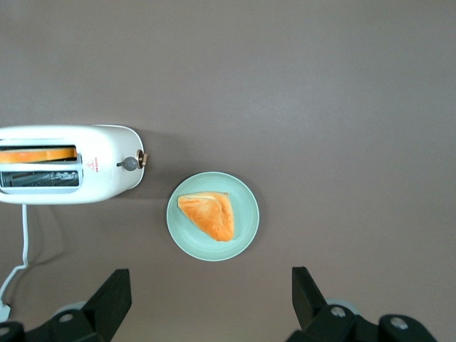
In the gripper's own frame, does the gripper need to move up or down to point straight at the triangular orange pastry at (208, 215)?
down
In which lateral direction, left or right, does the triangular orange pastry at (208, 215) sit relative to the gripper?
left
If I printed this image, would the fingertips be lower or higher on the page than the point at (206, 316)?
higher
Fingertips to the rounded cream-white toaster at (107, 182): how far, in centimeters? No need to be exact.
35 centimeters
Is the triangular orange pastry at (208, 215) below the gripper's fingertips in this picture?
no
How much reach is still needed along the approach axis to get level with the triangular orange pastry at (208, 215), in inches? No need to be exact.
16 inches
